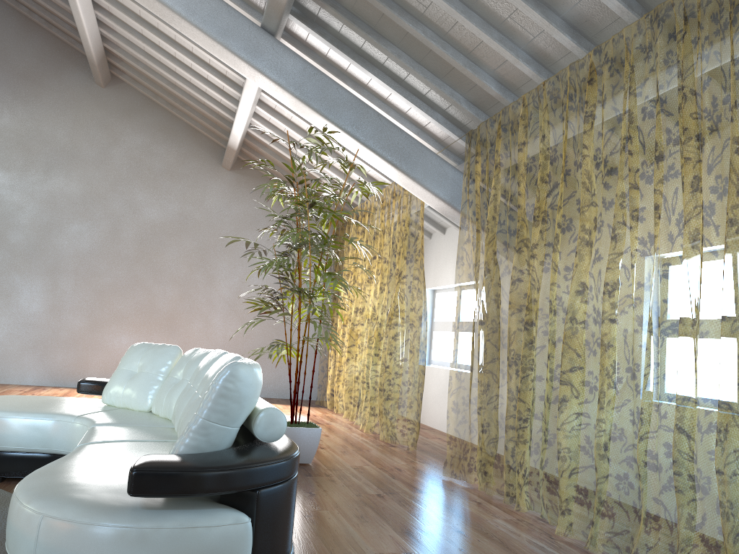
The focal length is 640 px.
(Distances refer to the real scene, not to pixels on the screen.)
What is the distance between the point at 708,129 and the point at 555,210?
2504mm

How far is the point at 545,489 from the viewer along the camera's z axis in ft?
25.2

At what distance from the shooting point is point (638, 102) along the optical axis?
8123mm

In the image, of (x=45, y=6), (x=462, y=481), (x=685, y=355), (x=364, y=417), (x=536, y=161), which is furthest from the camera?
(x=364, y=417)

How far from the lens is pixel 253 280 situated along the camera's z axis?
9.21 metres

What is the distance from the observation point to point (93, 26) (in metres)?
7.20

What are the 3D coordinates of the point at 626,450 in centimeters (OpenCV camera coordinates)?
(313, 212, 781)

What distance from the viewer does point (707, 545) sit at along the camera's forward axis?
21.9ft

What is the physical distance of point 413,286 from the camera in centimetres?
1769

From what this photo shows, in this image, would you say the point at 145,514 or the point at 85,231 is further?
the point at 85,231

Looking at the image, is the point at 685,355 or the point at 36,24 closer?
the point at 36,24

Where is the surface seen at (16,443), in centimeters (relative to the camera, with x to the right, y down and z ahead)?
(-188, 89, 342)

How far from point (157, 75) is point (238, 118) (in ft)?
5.47

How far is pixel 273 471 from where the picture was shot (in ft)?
6.58

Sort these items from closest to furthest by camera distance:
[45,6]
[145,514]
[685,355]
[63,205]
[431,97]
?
[145,514] < [431,97] < [45,6] < [63,205] < [685,355]

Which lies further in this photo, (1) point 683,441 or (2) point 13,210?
(1) point 683,441

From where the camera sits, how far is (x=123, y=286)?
8689 mm

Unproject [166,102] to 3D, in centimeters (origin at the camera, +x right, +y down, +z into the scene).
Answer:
(-278, -239, 877)

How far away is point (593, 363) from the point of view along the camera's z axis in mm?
8434

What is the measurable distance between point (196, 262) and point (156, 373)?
5.32 meters

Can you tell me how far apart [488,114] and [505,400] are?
617 centimetres

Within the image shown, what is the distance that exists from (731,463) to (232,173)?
8640mm

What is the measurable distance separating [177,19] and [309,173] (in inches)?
141
